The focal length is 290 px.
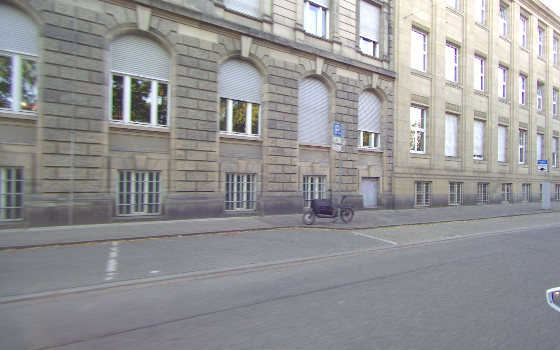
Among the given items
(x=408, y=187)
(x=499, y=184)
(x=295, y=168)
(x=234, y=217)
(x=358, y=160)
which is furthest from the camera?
(x=499, y=184)

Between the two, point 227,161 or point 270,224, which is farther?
point 227,161

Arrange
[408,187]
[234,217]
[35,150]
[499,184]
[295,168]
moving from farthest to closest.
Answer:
[499,184]
[408,187]
[295,168]
[234,217]
[35,150]

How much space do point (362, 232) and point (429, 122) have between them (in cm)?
1139

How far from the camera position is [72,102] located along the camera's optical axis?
8.23m

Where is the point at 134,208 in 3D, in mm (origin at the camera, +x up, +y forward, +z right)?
(-1011, 9512, -4881)

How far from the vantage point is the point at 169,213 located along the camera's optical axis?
9.44 m

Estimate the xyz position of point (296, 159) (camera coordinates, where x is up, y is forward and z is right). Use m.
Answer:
(0.75, 12.37, 0.64)

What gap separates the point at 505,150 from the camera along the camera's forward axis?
862 inches

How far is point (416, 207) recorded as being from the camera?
15396mm

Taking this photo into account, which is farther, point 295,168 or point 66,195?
point 295,168

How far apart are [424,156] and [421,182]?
1512 millimetres

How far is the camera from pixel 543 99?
25.2 metres

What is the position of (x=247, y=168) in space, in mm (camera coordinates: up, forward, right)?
(340, 11141, -1359)

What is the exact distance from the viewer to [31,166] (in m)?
7.92

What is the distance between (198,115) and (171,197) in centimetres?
286

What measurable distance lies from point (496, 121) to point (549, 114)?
9.85 m

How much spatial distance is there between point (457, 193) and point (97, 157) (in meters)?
19.5

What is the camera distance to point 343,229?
9.06 meters

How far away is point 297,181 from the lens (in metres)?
12.4

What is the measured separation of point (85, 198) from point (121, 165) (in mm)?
1330

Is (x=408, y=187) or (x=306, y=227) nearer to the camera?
(x=306, y=227)

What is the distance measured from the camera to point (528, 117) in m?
23.6
